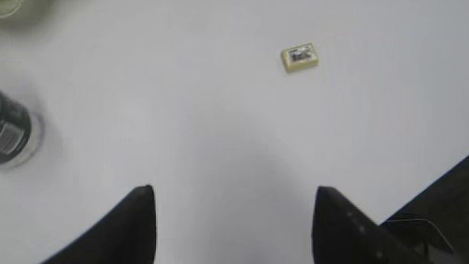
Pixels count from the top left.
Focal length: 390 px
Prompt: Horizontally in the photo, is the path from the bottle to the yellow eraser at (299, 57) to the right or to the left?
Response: Right.

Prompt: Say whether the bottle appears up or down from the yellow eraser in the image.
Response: Down.

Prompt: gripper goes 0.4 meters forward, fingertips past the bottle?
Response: Yep.

